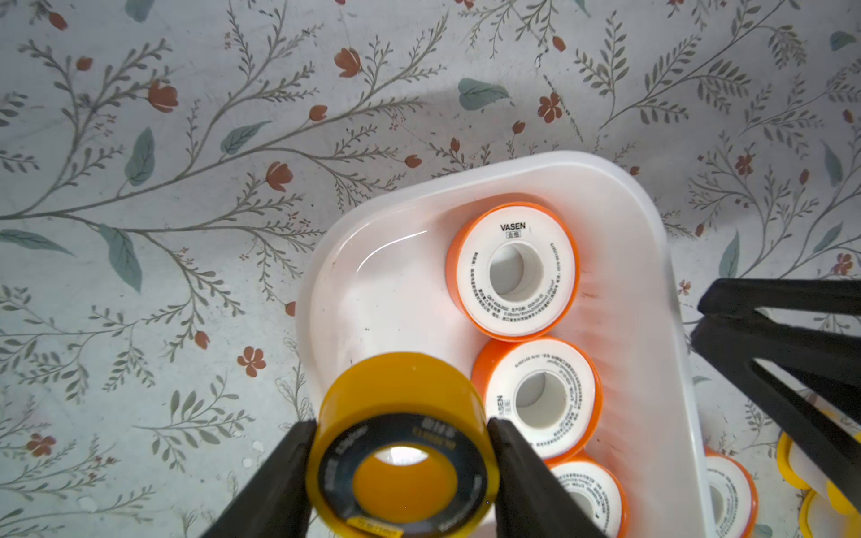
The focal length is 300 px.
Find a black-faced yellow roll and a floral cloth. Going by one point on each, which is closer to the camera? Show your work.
Black-faced yellow roll: pixel (402, 400), depth: about 7.4 cm
Floral cloth: pixel (202, 127), depth: about 16.9 cm
Comparison: 7.4 < 16.9
Answer: black-faced yellow roll
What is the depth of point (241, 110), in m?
0.170
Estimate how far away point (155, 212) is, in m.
0.171
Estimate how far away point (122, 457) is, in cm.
17.8
